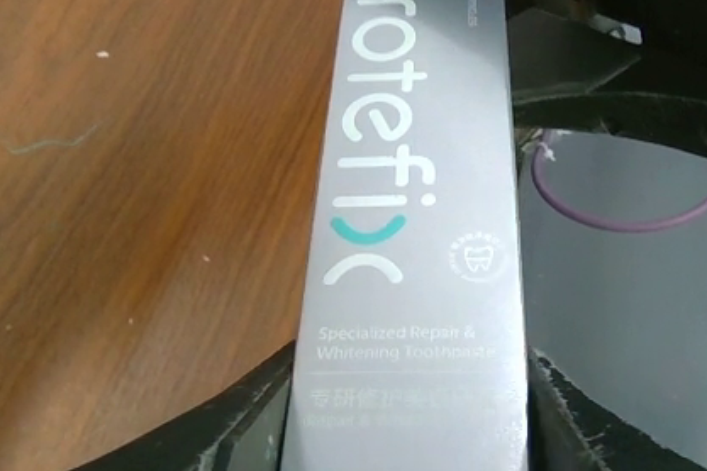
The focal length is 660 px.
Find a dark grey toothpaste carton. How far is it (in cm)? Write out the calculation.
Pixel: (407, 254)
Endpoints: (311, 246), (517, 246)
Apparent size = 517 − 311 = 206 px
True size ≈ 4.2 cm
Depth = focal length × true size / apparent size = 660 × 4.2 / 206 = 13.5 cm
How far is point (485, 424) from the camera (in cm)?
11.2
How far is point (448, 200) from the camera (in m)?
0.14
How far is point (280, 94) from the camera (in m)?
0.39
